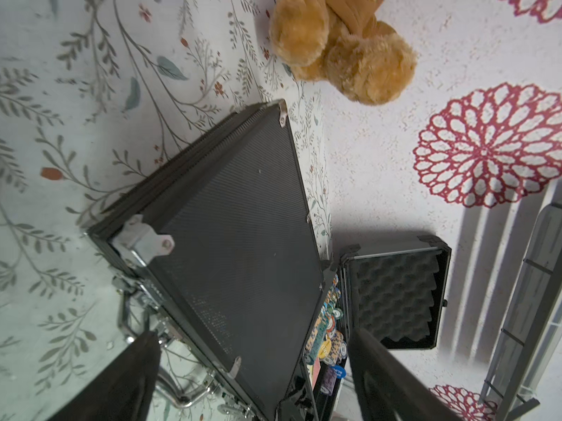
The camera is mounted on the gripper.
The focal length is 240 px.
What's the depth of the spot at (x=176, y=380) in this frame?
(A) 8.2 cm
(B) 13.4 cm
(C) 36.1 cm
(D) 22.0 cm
(D) 22.0 cm
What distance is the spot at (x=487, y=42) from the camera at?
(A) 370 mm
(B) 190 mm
(A) 370 mm
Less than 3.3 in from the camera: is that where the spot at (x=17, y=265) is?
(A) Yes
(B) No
(B) No
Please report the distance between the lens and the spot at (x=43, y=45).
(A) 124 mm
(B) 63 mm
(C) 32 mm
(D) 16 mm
(A) 124 mm
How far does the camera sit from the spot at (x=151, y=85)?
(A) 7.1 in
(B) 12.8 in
(A) 7.1 in
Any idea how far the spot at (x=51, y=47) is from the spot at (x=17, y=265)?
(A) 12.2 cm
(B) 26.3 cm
(A) 12.2 cm
